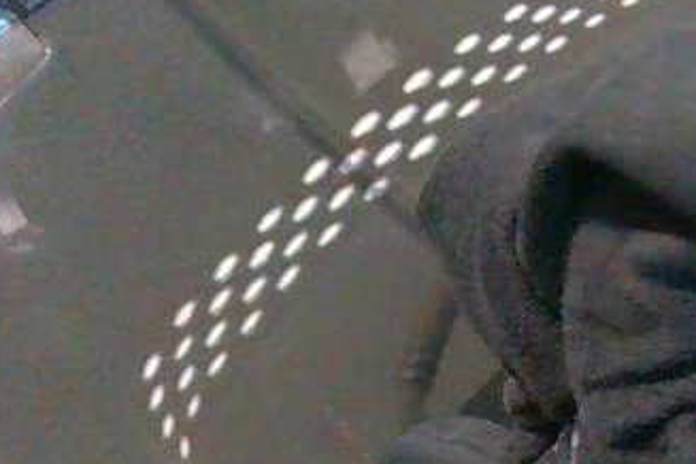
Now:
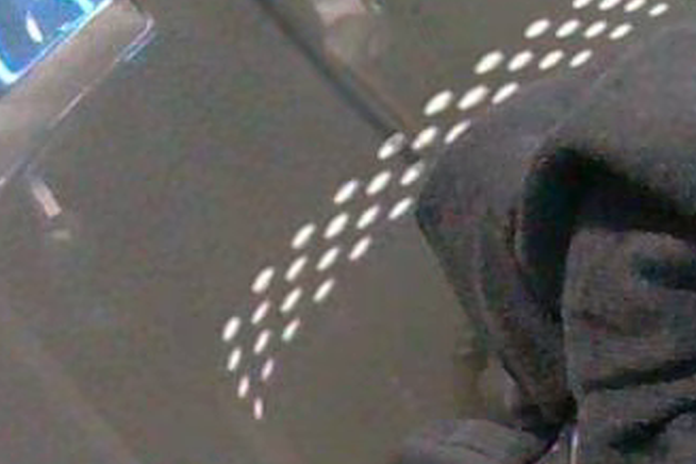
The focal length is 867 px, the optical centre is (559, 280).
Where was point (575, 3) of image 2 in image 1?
[507, 17]
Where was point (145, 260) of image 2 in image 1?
[55, 297]
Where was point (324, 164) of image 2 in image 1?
[253, 187]
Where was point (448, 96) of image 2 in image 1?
[376, 117]
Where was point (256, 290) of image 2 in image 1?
[178, 325]
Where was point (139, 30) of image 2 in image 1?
[38, 59]
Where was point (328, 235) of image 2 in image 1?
[253, 264]
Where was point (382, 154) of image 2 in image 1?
[307, 180]
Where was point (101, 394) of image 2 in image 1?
[11, 440]
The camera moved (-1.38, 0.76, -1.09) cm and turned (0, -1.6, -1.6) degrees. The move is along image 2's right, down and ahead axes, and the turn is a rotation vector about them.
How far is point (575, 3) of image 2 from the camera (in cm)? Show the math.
Match in image 1: (507, 17)
Lens distortion: small
With the camera's turn undone = (507, 17) rotated by (0, 1.6, 1.6) degrees = (539, 16)
Parallax in x = 539 − 575 = -36 px
Pixels from centre = 539 − 559 = -20 px
Depth = (focal length × move right − pixels from centre × move ahead) / parallax = (867 × (-1.38) − (-20) × (-1.09)) / (-36) = (-1196.46 − 21.8) / (-36) = -1218.26 / (-36) = 33.8 cm
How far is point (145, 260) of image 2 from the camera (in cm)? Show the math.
Match in image 1: (55, 297)
Lens distortion: small
With the camera's turn undone = (55, 297) rotated by (0, 1.6, 1.6) degrees = (87, 283)
Parallax in x = 87 − 145 = -58 px
Pixels from centre = 87 − 559 = -472 px
Depth = (focal length × move right − pixels from centre × move ahead) / parallax = (867 × (-1.38) − (-472) × (-1.09)) / (-58) = (-1196.46 − 514.48) / (-58) = -1710.94 / (-58) = 29.5 cm
